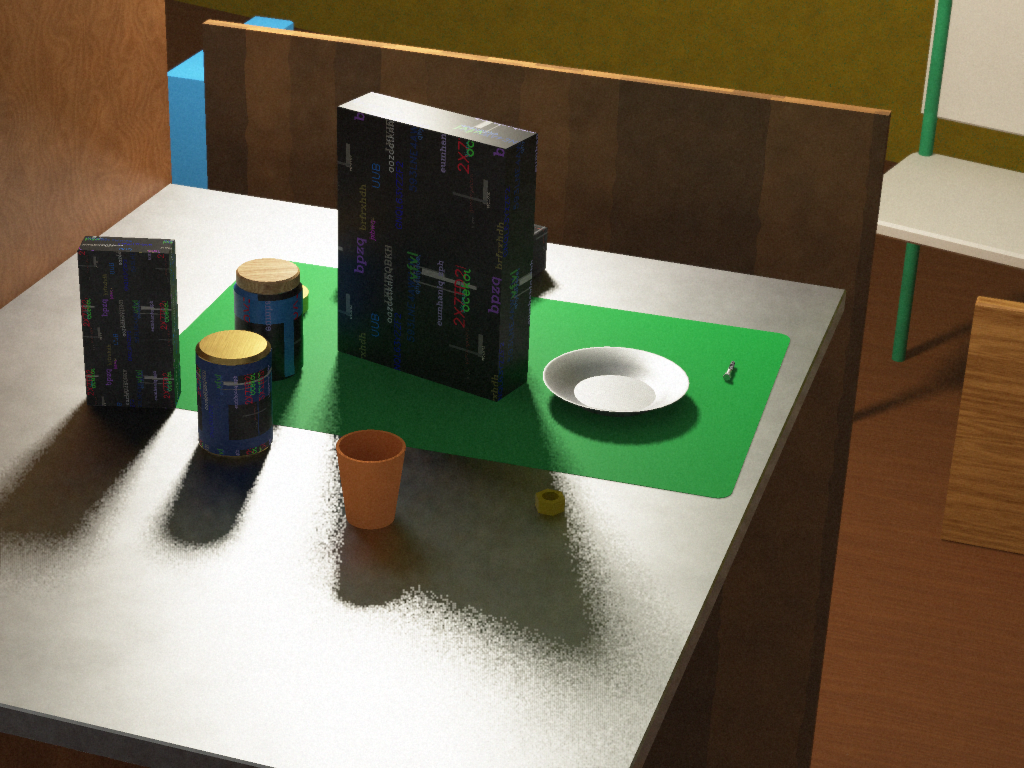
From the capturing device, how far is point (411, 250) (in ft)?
7.11

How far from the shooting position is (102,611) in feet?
5.89

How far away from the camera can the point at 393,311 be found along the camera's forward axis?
2210 mm

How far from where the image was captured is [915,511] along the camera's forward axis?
3.79m

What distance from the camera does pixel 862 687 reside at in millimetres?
3282

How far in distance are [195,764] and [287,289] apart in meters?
0.67

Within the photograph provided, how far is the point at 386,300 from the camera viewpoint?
2210 mm

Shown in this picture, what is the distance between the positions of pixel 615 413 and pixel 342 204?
1.201 ft

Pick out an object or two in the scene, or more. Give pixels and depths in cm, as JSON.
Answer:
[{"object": "plate", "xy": [615, 380], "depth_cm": 222.6}, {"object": "can", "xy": [234, 393], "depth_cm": 201.3}]

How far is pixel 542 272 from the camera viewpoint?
8.176ft

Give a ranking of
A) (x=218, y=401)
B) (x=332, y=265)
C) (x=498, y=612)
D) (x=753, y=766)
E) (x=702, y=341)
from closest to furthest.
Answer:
(x=498, y=612) < (x=218, y=401) < (x=702, y=341) < (x=332, y=265) < (x=753, y=766)

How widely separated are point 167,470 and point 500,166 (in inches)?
17.56

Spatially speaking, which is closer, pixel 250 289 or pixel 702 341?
pixel 250 289

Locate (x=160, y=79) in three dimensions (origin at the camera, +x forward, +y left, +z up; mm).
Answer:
(2639, 449, 389)

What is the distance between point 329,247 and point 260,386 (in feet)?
1.77

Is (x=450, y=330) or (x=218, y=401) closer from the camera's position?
(x=218, y=401)

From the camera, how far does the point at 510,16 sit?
232.87 inches

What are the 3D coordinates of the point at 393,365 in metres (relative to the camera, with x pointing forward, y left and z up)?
(2.238, 0.128, 0.020)
